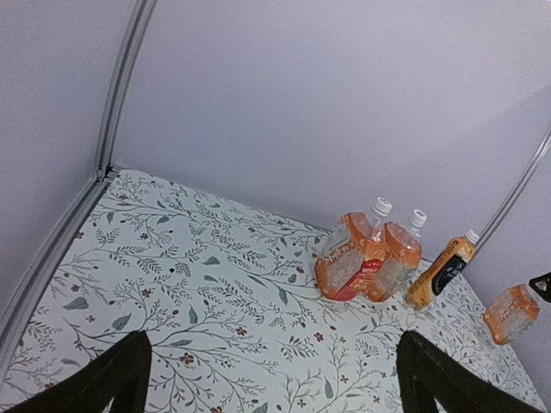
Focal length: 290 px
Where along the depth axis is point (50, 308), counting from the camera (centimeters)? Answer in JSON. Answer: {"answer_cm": 26.3}
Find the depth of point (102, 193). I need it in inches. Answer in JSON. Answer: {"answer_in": 19.3}
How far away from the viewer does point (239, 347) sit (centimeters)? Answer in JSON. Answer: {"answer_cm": 35.1}
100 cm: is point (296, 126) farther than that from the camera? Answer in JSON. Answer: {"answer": false}
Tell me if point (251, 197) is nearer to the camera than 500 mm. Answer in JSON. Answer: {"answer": false}
